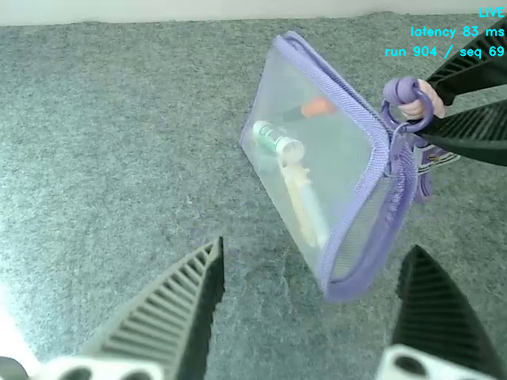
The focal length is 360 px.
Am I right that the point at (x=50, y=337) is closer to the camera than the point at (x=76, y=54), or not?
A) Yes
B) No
A
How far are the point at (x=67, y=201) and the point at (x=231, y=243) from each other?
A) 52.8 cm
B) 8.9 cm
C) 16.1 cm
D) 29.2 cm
C
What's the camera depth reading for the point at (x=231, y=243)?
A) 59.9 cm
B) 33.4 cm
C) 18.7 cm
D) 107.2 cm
B
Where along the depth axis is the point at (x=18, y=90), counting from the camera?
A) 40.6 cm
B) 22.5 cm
A
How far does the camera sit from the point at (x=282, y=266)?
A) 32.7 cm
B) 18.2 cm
A
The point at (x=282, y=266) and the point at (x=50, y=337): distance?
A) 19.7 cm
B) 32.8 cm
A
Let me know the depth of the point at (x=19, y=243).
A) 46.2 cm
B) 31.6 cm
B
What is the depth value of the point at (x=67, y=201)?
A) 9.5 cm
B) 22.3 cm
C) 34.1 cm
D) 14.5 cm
C
